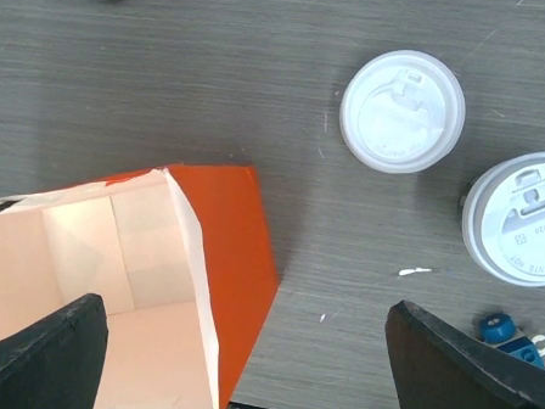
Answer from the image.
Of the pair the lid and the capped cup, the one farther out is the lid.
